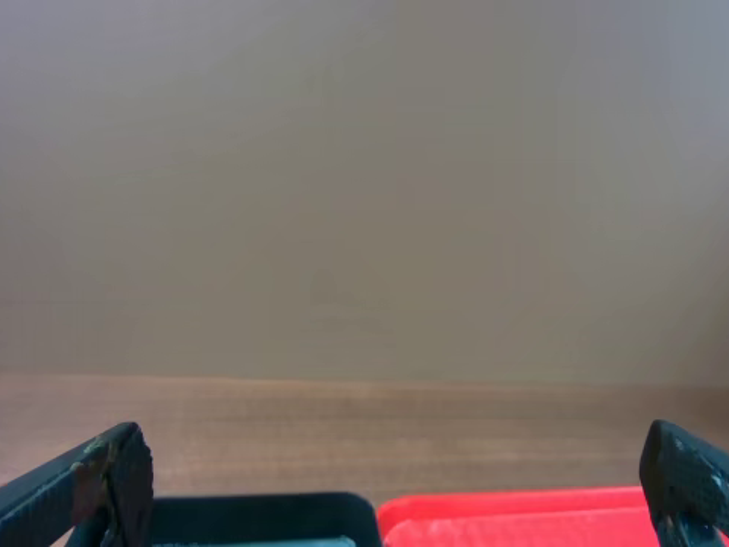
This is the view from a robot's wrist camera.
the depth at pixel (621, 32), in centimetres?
About 57.1 cm.
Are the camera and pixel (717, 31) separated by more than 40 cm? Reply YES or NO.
YES.
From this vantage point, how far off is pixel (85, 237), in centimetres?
Close to 57.1 cm.
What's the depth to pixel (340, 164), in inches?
Pixel (340, 164) sits about 22.9 in away.
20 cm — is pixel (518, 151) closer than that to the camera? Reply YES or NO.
NO.
